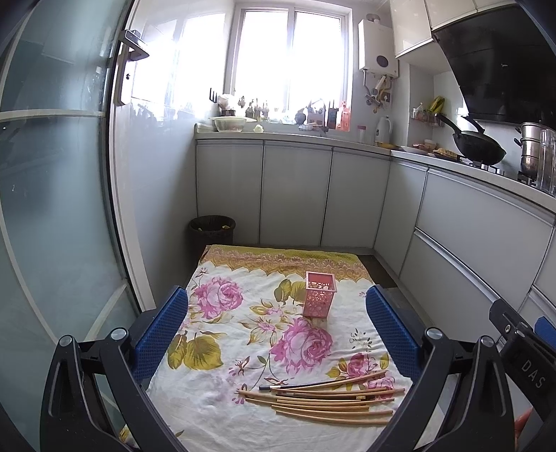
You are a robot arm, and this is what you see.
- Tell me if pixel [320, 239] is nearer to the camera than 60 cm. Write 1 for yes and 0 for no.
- 0
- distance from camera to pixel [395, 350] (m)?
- 0.074 m
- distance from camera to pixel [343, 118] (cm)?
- 166.5 cm
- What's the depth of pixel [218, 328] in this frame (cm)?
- 48.4 cm
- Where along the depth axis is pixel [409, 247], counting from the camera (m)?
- 1.036 m
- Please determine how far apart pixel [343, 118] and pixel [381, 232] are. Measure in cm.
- 101.4 cm
